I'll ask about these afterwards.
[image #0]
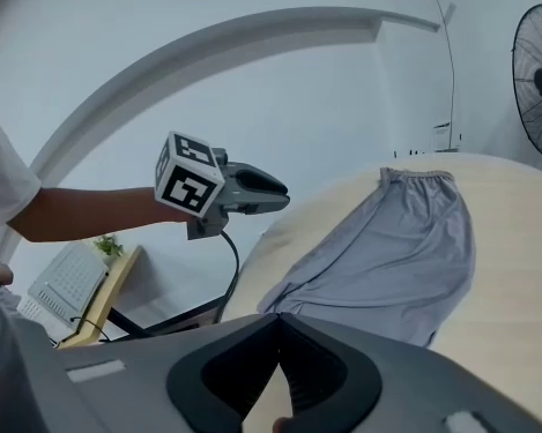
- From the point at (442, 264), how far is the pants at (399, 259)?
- 68 mm
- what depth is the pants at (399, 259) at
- 231 mm
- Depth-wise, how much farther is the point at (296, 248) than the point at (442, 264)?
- 173 mm
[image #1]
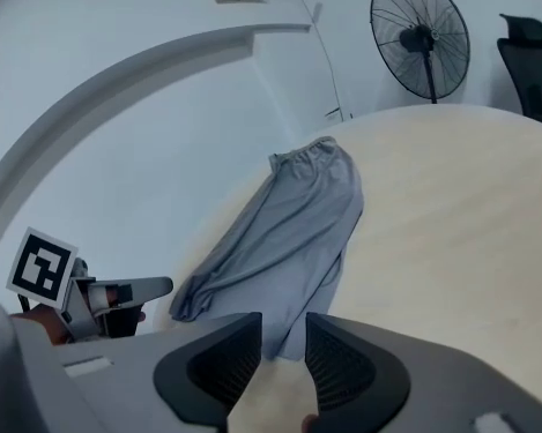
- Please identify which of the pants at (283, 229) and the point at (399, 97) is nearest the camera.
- The pants at (283, 229)
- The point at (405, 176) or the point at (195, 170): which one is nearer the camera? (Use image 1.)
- The point at (405, 176)
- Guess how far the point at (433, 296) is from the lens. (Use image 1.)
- 106 mm
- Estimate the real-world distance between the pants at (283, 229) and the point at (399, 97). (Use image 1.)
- 1634 mm
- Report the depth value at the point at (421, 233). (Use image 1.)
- 151 mm
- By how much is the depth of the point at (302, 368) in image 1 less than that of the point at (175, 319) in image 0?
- 1037 mm
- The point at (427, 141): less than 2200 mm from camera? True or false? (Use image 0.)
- True
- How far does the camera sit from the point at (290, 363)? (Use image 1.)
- 129 mm
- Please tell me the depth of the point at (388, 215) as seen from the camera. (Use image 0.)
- 320 mm
